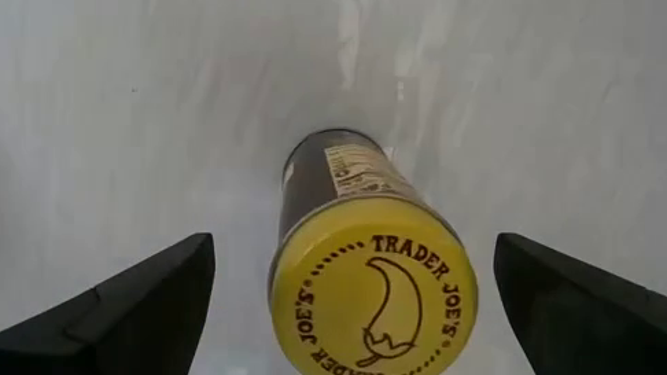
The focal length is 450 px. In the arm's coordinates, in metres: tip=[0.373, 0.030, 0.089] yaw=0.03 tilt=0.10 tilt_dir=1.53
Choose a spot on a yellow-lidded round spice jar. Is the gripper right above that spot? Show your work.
Yellow-lidded round spice jar: at (372, 297)
Where the gripper would land: (359, 255)
Offset right in the picture: about 0.002 m
Offset up in the picture: about -0.005 m
Picture right, in the arm's axes = (cos(yaw), sin(yaw)) = (cos(0.03), sin(0.03)) = (1.000, 0.030)
Picture up, in the arm's axes = (-sin(yaw), cos(yaw)) = (-0.030, 1.000)
Move = offset right * picture right + offset up * picture up = 0.002 * (1.000, 0.030) + (-0.005) * (-0.030, 1.000) = (0.002, -0.005) m
Goal = tip + move = (0.373, 0.030) + (0.002, -0.005) = (0.375, 0.025) m
Length of the move = sqrt(0.002^2 + (-0.005)^2) = 0.005 m
Lined up (within 0.02 m)? 0.005 < 0.02, so yes
